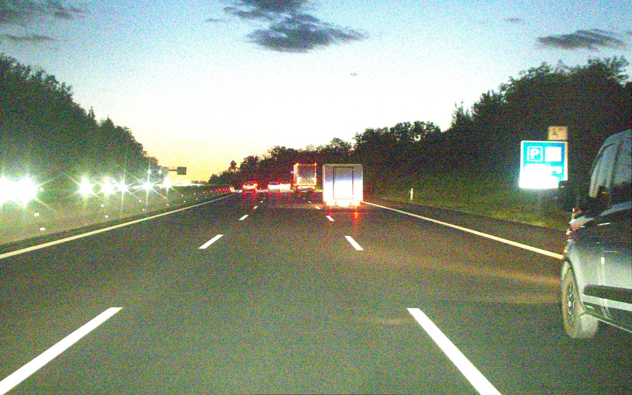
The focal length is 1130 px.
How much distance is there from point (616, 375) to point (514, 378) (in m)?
0.83

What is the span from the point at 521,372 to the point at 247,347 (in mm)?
2514

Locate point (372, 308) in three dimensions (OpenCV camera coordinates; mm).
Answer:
(695, 1363, 13443)

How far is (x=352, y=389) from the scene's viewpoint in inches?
323

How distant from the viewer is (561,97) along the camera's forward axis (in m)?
75.7

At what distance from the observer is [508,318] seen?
41.3ft

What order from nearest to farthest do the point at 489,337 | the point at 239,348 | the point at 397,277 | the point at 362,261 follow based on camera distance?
1. the point at 239,348
2. the point at 489,337
3. the point at 397,277
4. the point at 362,261

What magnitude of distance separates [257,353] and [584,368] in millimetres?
2802

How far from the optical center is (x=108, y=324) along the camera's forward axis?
11801mm

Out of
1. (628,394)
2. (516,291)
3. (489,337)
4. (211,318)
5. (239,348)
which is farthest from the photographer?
(516,291)

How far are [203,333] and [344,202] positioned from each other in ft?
141

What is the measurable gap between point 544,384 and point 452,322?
139 inches

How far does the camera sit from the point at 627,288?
8952 mm

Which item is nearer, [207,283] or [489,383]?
[489,383]

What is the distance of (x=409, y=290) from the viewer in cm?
1554

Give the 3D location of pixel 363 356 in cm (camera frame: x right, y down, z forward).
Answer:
(44, 142, 993)

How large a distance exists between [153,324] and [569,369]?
4.67 m

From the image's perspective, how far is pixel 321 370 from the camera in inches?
355

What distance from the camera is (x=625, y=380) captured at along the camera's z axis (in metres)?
8.74

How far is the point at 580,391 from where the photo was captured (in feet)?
27.2

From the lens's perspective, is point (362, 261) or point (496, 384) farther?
point (362, 261)

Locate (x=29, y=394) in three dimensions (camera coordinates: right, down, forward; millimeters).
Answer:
(-1998, 1401, 7921)

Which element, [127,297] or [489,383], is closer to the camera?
[489,383]
